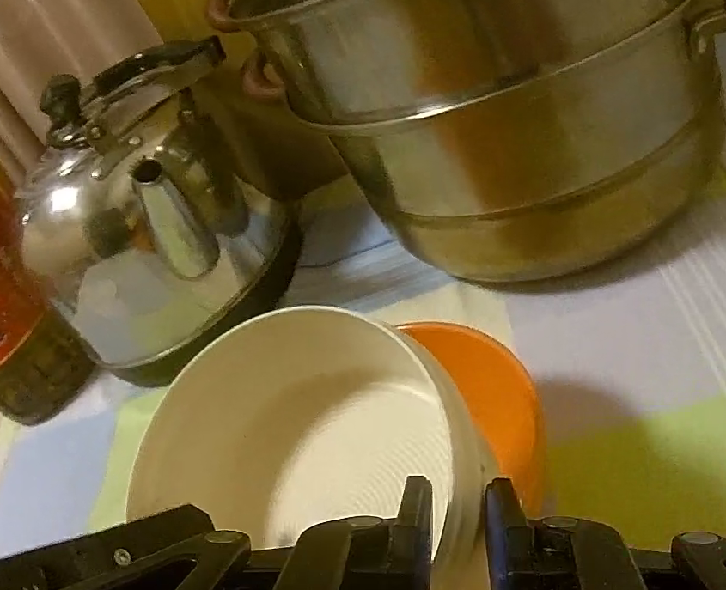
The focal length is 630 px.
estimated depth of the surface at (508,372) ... 259 millimeters
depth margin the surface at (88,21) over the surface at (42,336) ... 759 millimeters
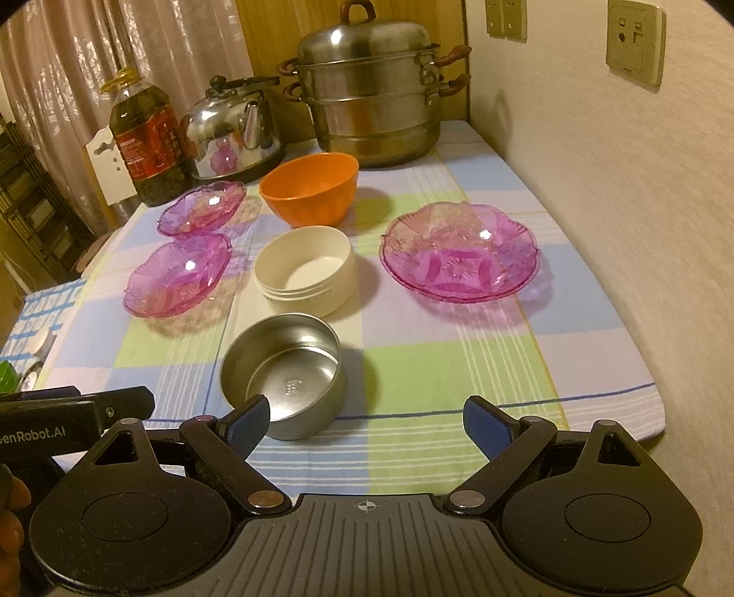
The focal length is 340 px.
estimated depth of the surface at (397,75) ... 466 millimeters
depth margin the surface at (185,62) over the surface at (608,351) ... 875 millimeters
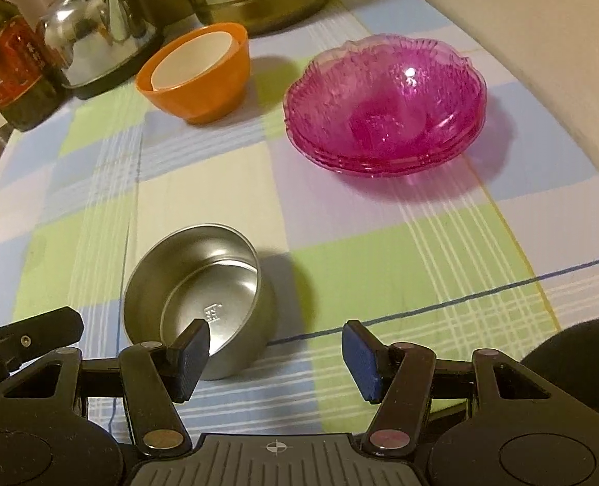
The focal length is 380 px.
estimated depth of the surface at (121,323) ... 331 millimeters
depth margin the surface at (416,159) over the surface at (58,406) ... 212 millimeters
